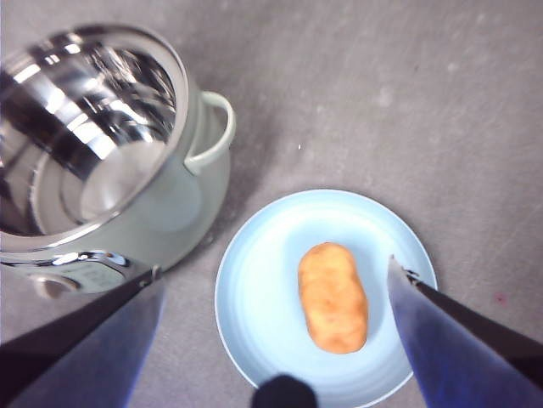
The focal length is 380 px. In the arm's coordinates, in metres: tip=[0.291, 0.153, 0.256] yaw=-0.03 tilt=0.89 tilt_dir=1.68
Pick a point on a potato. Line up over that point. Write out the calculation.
Potato: at (333, 296)
Going straight down, the gripper lands at: (317, 361)
Offset right in the picture ≈ 0.018 m
Offset up in the picture ≈ 0.043 m
Picture right, in the arm's axes = (cos(yaw), sin(yaw)) = (cos(-0.03), sin(-0.03)) = (1.000, -0.030)
Picture up, in the arm's axes = (-sin(yaw), cos(yaw)) = (0.030, 1.000)
Move = offset right × picture right + offset up × picture up = 0.018 × (1.000, -0.030) + 0.043 × (0.030, 1.000) = (0.019, 0.042) m
Target = tip + move = (0.291, 0.153) + (0.019, 0.042) = (0.310, 0.195) m
Length of the move = √(0.019² + 0.042²) = 0.046 m
Lined up to begin with (within 0.02 m)? 0.046 ≥ 0.02, so no
